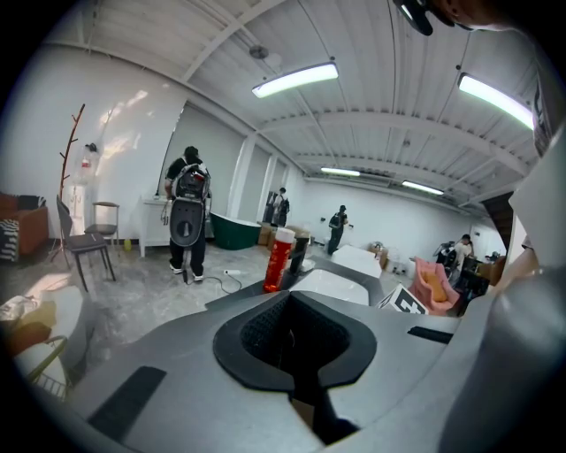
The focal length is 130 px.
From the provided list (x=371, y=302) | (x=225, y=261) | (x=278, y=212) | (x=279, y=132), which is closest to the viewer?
(x=371, y=302)

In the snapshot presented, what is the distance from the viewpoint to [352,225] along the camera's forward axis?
14.233 feet

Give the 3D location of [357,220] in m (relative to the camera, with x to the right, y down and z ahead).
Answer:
(2.368, -0.169, 4.245)

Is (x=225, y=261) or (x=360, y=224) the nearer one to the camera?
(x=225, y=261)

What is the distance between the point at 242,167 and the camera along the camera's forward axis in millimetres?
2990

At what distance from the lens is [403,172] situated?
8.799 feet

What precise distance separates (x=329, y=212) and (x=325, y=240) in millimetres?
1027

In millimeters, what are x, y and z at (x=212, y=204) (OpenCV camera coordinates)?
(-1673, -467, 2737)

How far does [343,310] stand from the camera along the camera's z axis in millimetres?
68

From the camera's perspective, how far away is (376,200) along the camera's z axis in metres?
3.959

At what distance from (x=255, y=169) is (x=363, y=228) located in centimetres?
383.5

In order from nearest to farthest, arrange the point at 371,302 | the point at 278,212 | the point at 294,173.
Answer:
1. the point at 371,302
2. the point at 278,212
3. the point at 294,173

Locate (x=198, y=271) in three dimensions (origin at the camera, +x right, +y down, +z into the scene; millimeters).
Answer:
(-1051, 537, 1364)

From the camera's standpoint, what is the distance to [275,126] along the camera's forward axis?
101.42 inches

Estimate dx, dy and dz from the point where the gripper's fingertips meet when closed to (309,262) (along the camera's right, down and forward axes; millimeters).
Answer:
(106, 144, 590)

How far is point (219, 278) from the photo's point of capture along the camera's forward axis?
1596mm

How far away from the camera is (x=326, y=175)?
4.747 metres

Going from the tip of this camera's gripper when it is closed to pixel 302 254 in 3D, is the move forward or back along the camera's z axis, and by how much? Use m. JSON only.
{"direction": "forward", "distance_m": 0.461}

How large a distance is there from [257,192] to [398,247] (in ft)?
15.115

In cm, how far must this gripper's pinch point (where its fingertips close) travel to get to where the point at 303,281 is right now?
50.8

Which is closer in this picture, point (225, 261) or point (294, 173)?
point (225, 261)

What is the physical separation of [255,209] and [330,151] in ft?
8.449

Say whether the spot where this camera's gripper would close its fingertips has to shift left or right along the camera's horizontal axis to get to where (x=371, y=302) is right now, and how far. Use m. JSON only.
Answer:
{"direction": "right", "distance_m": 0.344}

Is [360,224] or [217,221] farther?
[360,224]

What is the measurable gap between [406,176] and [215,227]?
5045 millimetres

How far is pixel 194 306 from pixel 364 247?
4.583 metres

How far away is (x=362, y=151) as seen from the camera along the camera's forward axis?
2909mm
